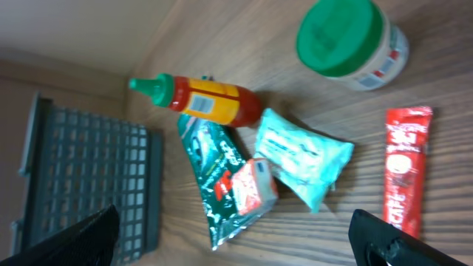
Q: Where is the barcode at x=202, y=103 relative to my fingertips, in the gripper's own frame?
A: Move 4.1 cm to the left, 2.1 cm down and 21.8 cm forward.
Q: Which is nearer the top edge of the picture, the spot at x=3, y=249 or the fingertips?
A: The fingertips are nearer the top of the picture than the spot at x=3, y=249.
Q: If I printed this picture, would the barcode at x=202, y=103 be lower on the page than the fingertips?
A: No.
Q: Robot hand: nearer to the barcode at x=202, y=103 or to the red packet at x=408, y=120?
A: The nearer one: the red packet.
